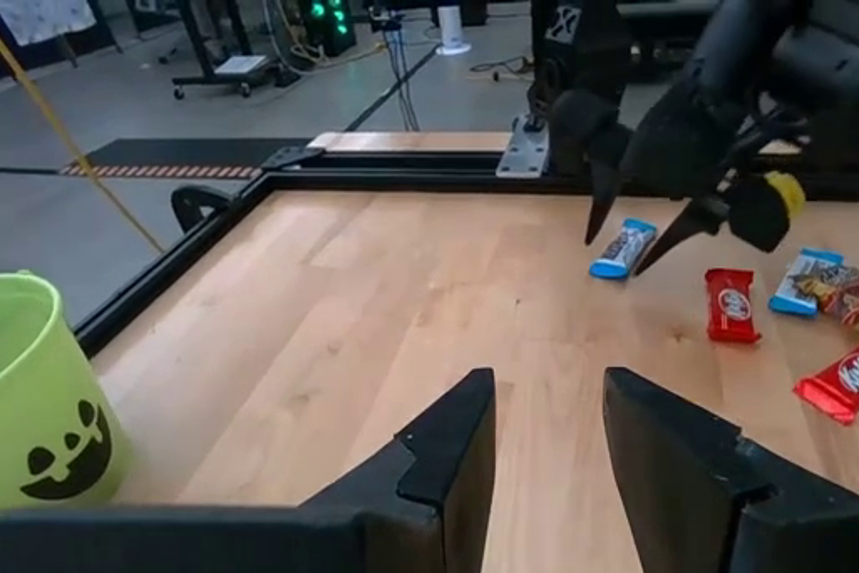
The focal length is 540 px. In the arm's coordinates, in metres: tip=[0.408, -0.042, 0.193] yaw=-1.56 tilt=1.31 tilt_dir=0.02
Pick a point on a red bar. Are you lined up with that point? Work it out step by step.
Red bar: at (730, 302)
Going straight down, the gripper lands: below the picture
Gap right in the picture ≈ 0.160 m
Gap up in the picture ≈ 0.266 m
Picture right, in the arm's axes = (cos(yaw), sin(yaw)) = (cos(-1.56), sin(-1.56)) = (0.011, -1.000)
Picture up, in the arm's axes = (-sin(yaw), cos(yaw)) = (1.000, 0.011)
Move = gap right · picture right + gap up · picture up = 0.160 · (0.011, -1.000) + 0.266 · (1.000, 0.011) = (0.268, -0.157) m
Goal = tip + move = (0.408, -0.042) + (0.268, -0.157) = (0.676, -0.199) m
Length of the move = √(0.268² + (-0.157)²) = 0.311 m
Lined up (within 0.02 m)? 0.311 ≥ 0.02, so no
